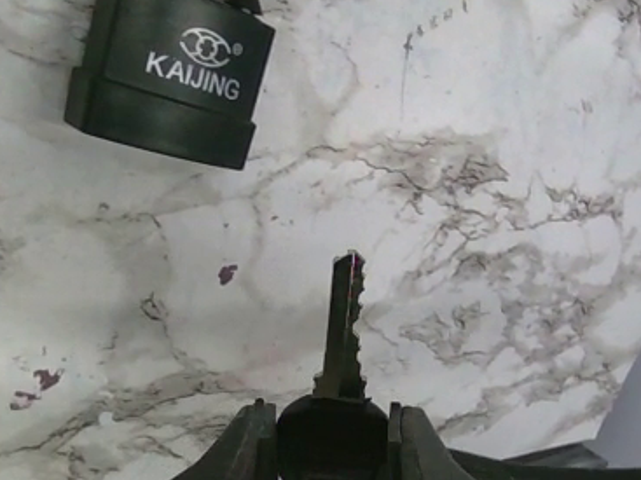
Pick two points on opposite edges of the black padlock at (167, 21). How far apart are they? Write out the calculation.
True size ≈ 5.4 cm
Edge pixels: (95, 7), (272, 43)
Apparent size = √((272 − 95)² + (43 − 7)²) = 181 px
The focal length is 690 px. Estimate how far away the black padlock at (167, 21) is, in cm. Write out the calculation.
Distance from the camera = focal length × true size / apparent size = 690 × 5.4 / 181 = 20.6 cm
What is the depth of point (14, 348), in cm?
23.9
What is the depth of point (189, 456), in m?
0.32
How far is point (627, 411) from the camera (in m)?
0.65
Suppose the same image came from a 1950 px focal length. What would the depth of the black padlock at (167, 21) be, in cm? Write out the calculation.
Distance from the camera = focal length × true size / apparent size = 1950 × 5.4 / 181 = 58.2 cm
